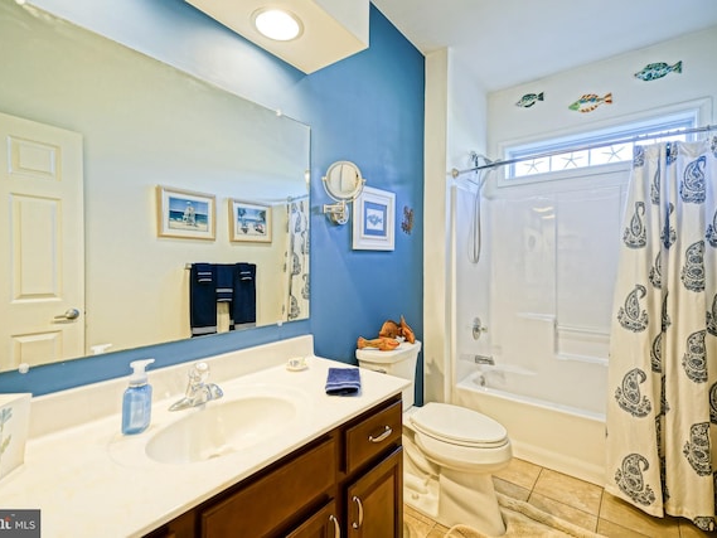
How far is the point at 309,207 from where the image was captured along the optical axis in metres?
1.58

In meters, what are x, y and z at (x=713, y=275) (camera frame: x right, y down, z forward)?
(1.67, 0.03, 1.61)

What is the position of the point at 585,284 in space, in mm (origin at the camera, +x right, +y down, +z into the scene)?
(1657, 111, 2500)

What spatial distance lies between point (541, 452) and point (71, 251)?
2542 mm

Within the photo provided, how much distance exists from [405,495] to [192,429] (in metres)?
1.38

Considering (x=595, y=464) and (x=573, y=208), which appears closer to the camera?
(x=595, y=464)

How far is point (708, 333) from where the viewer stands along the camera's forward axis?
1.60m

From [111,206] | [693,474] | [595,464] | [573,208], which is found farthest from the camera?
[573,208]

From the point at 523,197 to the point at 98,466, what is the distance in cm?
294

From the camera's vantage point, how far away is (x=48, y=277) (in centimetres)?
88

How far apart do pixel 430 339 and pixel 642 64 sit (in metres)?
2.34

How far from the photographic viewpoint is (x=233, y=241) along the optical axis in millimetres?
1305

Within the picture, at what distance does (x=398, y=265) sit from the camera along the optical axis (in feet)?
7.13

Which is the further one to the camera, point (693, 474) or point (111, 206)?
point (693, 474)

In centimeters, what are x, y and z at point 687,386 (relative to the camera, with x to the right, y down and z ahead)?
(156, 56, 163)

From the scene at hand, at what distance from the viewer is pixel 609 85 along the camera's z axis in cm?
242

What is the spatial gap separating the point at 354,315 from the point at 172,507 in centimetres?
129

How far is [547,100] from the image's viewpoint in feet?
8.67

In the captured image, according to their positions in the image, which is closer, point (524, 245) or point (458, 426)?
point (458, 426)

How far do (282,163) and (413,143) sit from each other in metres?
1.15

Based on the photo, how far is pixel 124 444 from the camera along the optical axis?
2.70 ft

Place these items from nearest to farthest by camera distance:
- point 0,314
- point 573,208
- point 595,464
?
point 0,314 < point 595,464 < point 573,208

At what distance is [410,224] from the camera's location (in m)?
2.28
